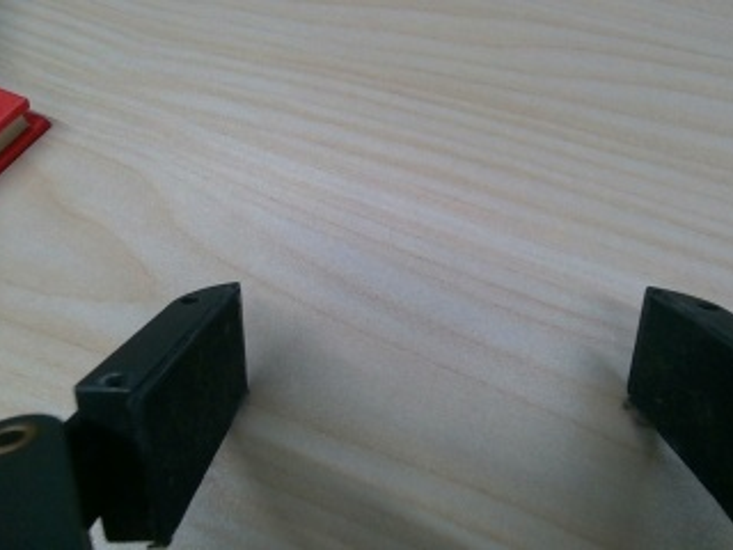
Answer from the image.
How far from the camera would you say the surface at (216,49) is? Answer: 156 mm
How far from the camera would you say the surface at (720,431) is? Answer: 66 mm
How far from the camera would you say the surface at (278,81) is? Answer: 148 mm
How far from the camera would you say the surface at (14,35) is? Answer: 162 mm
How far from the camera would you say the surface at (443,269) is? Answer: 115 mm
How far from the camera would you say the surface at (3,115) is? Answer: 129 mm
